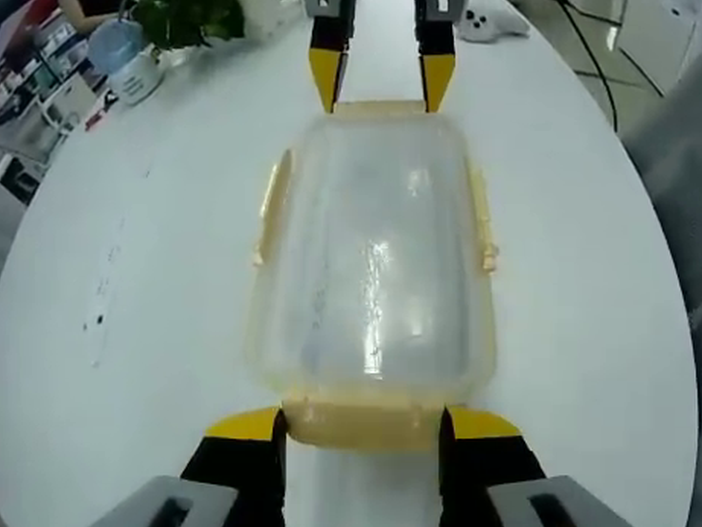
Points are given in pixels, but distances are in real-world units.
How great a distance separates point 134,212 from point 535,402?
0.466m

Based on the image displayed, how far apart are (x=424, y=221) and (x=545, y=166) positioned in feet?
0.566

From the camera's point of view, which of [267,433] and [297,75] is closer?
[267,433]

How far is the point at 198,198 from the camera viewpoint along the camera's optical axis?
32.4 cm

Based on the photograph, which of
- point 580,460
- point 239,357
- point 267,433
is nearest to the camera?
point 267,433

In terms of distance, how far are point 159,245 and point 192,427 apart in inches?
7.59

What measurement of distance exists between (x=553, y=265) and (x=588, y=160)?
0.140 m

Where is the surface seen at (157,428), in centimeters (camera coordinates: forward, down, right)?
(21.7, 14.3, -17.2)

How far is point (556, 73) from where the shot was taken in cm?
32.0

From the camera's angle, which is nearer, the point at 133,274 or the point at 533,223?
the point at 533,223

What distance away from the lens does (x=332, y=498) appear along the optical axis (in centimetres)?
17.4

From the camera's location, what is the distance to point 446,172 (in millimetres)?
194

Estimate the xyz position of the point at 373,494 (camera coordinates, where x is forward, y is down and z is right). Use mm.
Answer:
(171, 151, 12)

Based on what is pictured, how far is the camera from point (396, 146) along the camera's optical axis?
20.5 cm

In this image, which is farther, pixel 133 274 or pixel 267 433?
pixel 133 274

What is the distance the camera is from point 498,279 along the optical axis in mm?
220

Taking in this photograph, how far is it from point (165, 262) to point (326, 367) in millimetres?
228

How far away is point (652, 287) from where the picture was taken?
18.2cm

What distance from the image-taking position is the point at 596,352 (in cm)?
17.8

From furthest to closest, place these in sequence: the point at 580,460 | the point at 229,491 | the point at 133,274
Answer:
the point at 133,274, the point at 580,460, the point at 229,491

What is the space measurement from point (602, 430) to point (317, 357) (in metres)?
0.204

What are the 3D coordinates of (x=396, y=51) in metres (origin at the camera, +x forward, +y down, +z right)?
(0.392, -0.308, 0.061)

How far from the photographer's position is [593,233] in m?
0.217
